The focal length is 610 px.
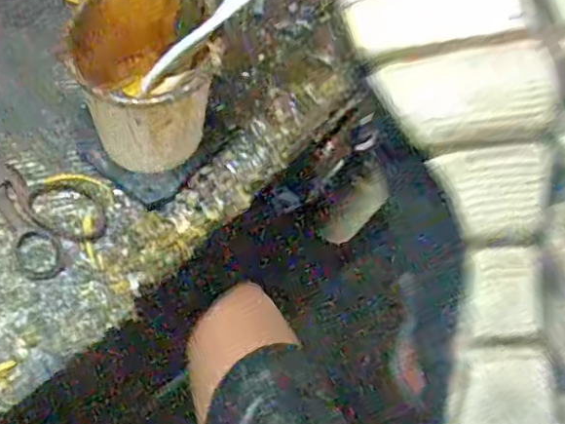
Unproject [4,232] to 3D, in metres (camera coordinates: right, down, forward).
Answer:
(-0.198, 0.014, 0.411)

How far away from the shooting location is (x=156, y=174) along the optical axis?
1.409ft

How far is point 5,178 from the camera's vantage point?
426mm

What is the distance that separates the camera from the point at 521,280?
0.229m

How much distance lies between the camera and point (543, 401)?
9.20 inches

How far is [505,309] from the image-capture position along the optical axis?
9.11 inches

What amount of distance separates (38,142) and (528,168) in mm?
340

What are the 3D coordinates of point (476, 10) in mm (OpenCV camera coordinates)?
(64, -68, 231)

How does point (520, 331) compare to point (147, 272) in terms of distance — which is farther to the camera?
point (147, 272)

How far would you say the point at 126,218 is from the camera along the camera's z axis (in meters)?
0.429

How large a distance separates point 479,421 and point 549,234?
70 mm

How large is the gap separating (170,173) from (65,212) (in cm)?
8.2

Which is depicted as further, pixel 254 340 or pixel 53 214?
pixel 254 340

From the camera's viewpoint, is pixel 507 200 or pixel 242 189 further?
pixel 242 189

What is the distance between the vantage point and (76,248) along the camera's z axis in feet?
1.362

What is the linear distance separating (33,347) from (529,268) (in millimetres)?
301

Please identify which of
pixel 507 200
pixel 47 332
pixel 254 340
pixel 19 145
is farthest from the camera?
pixel 254 340

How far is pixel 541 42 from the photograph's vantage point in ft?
0.745

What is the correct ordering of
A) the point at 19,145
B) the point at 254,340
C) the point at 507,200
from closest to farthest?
the point at 507,200, the point at 19,145, the point at 254,340

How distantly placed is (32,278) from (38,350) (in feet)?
0.168

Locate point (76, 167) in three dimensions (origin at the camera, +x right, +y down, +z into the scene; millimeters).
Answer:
(-152, -34, 436)

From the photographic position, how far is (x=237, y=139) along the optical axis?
470 millimetres

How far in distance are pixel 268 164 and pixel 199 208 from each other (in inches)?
2.58
